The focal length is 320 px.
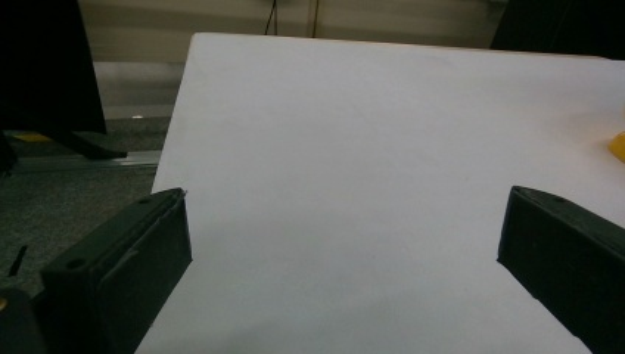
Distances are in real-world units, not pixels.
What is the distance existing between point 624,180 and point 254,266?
0.271 metres

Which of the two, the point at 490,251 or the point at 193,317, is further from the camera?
the point at 490,251

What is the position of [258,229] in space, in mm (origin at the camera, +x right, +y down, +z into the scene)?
(-26, 25, 154)

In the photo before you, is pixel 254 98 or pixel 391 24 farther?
pixel 391 24

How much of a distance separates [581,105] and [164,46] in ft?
3.825

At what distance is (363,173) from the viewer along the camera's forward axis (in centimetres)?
19.7

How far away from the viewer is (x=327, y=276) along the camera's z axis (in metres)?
0.139

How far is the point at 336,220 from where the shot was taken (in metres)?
0.165

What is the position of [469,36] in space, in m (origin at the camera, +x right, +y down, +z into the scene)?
(0.623, -0.562, 1.264)

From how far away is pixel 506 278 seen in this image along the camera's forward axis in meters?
0.149

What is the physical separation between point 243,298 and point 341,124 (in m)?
0.149

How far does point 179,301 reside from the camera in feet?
0.400

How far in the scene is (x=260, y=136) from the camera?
213mm

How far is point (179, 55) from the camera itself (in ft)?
3.705

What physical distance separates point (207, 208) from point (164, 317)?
0.184ft

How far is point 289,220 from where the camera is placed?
161mm

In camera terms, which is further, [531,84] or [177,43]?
[177,43]

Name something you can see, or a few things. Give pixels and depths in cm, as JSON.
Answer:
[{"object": "orange bowl", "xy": [618, 145], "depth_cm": 25.5}]
